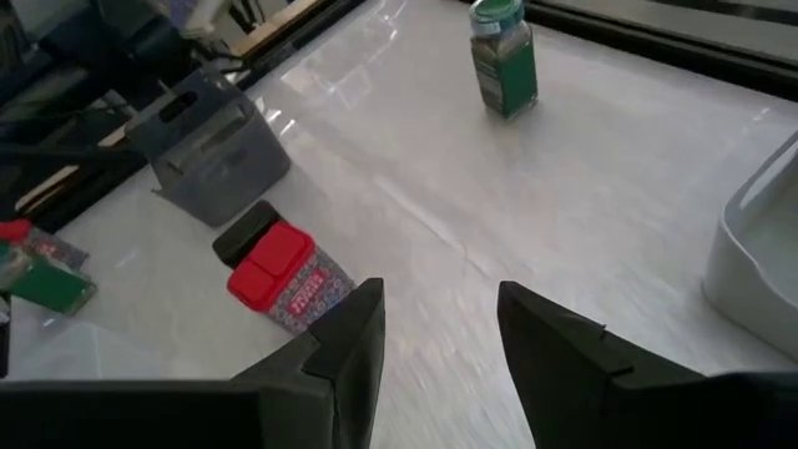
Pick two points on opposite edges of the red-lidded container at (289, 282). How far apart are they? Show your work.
Physical size ≈ 6.1 cm
Edge pixels: (263, 312), (319, 249)
Apparent size = √((319 - 263)² + (312 - 249)²) = 84 px
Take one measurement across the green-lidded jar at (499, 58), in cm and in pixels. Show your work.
Physical size ≈ 5.5 cm
Edge pixels: (474, 61), (532, 55)
Apparent size = √((532 - 474)² + (61 - 55)²) = 58 px
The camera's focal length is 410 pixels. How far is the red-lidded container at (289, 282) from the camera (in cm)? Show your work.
Depth = focal length × physical size / apparent size = 410 × 6.1 / 84 = 29.8 cm
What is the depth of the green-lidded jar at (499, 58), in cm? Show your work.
Depth = focal length × physical size / apparent size = 410 × 5.5 / 58 = 38.9 cm
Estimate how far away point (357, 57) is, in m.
0.617
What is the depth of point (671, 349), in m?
0.254
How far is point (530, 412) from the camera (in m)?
0.085
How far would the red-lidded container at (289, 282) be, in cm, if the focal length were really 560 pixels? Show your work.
Depth = focal length × physical size / apparent size = 560 × 6.1 / 84 = 40.7 cm
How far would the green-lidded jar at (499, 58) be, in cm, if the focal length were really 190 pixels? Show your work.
Depth = focal length × physical size / apparent size = 190 × 5.5 / 58 = 18.0 cm
